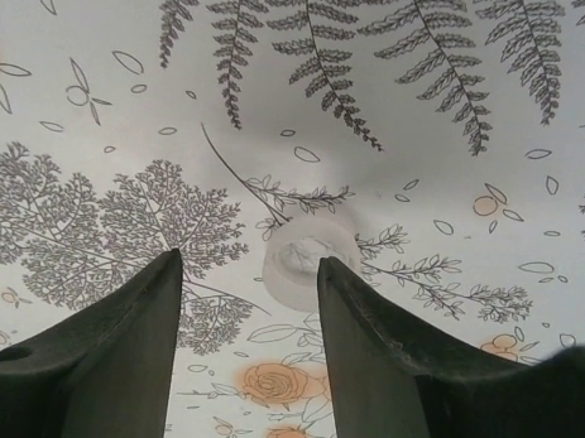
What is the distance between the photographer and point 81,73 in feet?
0.468

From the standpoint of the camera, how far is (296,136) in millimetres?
151

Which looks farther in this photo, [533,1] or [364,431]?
[533,1]

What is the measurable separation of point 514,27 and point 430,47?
21mm

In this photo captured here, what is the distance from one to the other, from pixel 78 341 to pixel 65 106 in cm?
9.6

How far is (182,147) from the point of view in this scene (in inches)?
6.09

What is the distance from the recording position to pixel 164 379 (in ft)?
0.394

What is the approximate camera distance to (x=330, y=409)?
0.731 ft

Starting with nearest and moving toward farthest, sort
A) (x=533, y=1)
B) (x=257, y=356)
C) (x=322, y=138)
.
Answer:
1. (x=533, y=1)
2. (x=322, y=138)
3. (x=257, y=356)

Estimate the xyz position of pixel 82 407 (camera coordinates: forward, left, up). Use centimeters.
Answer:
(6.2, 2.7, -2.4)

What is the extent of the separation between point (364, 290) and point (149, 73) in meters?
0.088

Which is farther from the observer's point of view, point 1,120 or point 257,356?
point 257,356

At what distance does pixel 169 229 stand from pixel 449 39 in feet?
0.351

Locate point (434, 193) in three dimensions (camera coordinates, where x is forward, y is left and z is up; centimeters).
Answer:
(16.0, -4.4, 0.8)

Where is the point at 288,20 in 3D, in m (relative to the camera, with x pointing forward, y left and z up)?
(0.132, 0.001, 0.054)

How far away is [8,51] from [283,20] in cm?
8.3

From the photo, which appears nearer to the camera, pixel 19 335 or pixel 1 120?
pixel 1 120

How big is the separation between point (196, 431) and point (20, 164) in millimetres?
151

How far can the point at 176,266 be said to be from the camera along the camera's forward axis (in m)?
0.134

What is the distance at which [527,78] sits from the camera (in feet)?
0.453

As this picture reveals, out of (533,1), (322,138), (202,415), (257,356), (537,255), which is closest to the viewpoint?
(533,1)

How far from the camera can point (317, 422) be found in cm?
22.9

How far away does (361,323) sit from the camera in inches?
3.65
